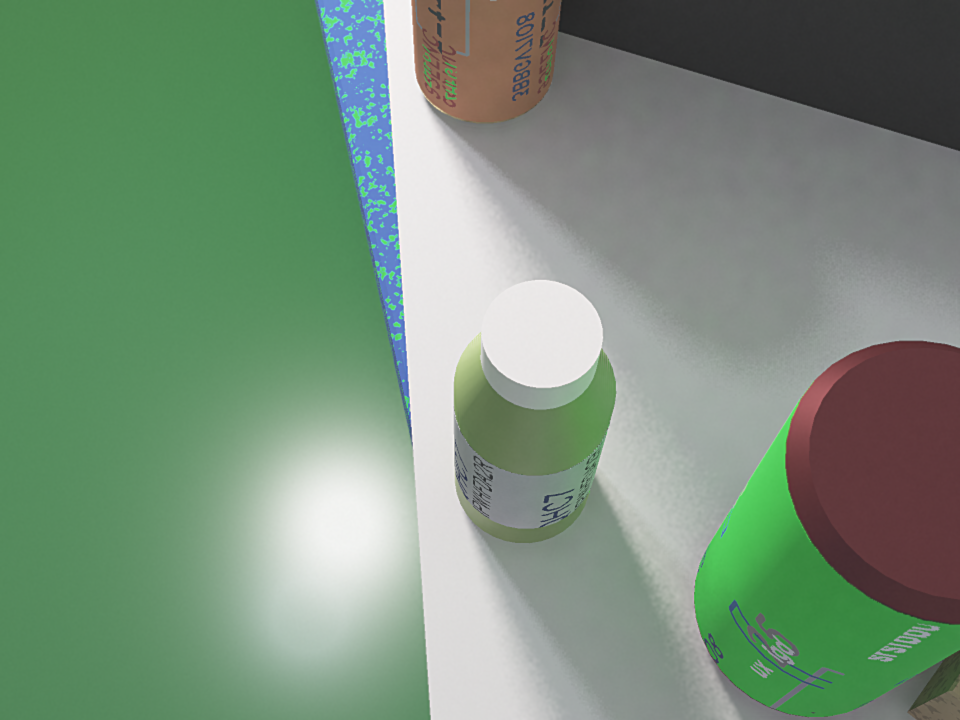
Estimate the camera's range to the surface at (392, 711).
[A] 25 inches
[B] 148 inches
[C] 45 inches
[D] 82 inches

[C] 45 inches

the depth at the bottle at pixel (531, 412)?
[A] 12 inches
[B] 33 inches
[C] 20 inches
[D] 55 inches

[A] 12 inches

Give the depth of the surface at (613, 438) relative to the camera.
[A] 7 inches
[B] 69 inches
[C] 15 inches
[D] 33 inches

[C] 15 inches

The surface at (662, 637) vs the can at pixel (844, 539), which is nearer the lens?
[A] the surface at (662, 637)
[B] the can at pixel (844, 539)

[B] the can at pixel (844, 539)

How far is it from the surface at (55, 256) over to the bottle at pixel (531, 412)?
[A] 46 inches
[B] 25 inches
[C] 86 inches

[A] 46 inches

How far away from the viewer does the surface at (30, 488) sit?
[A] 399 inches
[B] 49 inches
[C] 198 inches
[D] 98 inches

[B] 49 inches

